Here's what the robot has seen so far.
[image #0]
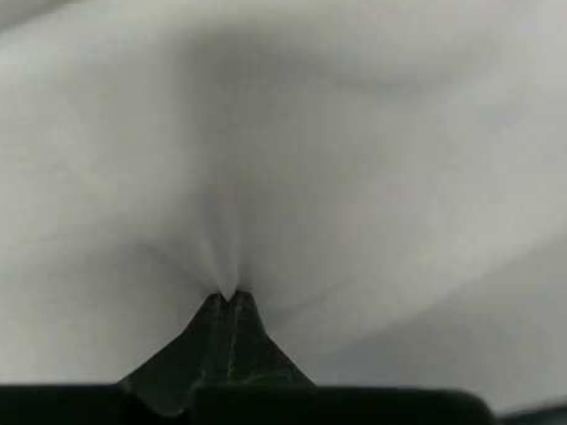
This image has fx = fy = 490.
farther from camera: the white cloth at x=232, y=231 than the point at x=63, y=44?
yes
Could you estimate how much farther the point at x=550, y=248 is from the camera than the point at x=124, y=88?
Estimated 2.9 centimetres.
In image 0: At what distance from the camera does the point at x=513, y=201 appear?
About 14.7 centimetres.
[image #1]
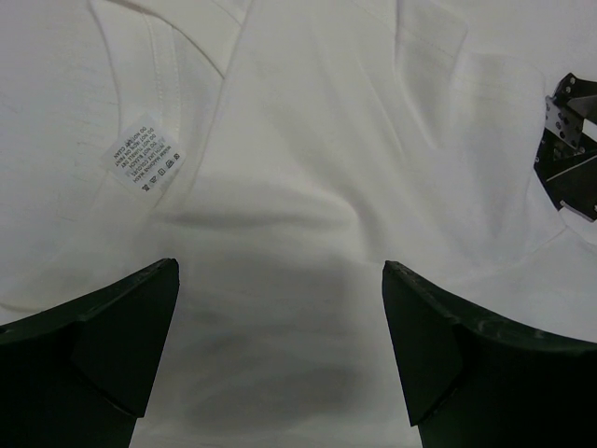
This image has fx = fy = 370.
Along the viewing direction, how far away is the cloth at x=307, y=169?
It's roughly 17.6 centimetres from the lens.
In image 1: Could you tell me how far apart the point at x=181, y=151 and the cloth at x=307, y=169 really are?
The distance is about 6.0 centimetres.
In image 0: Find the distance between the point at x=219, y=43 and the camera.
About 12.2 centimetres from the camera.
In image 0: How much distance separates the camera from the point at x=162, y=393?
7.2 centimetres from the camera.
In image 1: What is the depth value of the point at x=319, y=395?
I'd estimate 18.6 centimetres.
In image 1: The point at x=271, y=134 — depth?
Roughly 17.3 centimetres from the viewpoint.
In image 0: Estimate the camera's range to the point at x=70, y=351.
14.8 centimetres.
